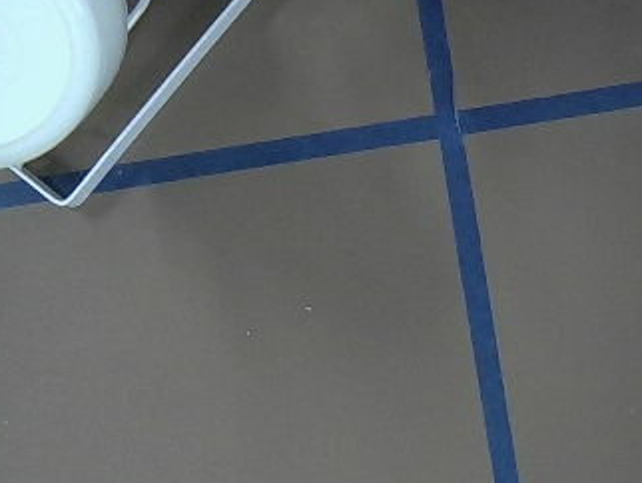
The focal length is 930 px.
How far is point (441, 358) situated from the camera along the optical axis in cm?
36.8

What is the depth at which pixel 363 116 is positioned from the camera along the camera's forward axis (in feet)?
1.22

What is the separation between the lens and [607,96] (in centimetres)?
36.6

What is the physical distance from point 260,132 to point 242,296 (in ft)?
0.21

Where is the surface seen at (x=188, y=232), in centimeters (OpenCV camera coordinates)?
(-5.2, -0.3, 37.3)

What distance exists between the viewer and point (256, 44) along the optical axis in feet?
1.22

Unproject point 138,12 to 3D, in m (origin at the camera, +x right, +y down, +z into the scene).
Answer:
(-0.070, -0.089, 0.370)

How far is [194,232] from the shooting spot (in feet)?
1.22

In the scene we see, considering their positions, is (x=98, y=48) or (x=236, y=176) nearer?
(x=98, y=48)

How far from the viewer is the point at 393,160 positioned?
14.55 inches

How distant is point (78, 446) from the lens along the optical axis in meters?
0.37

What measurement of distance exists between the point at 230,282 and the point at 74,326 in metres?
0.06

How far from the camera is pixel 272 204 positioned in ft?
1.22

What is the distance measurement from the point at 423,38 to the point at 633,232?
4.50 inches

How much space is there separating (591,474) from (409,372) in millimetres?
84

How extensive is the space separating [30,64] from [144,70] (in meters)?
0.16

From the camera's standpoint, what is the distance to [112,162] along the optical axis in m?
0.37

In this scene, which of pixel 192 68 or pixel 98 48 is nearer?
pixel 98 48

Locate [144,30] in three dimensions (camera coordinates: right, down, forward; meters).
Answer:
(-0.069, -0.083, 0.373)

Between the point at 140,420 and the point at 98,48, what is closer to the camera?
the point at 98,48

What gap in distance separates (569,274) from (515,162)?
5.0 centimetres
